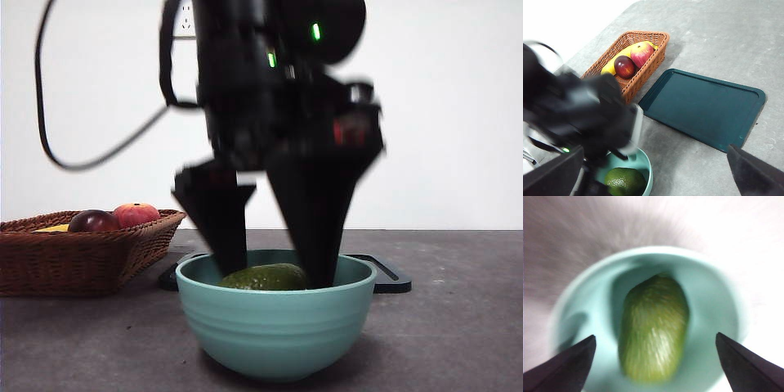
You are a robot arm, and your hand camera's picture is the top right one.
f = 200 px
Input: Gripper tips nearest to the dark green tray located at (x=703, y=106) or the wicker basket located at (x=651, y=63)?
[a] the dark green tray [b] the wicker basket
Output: [a] the dark green tray
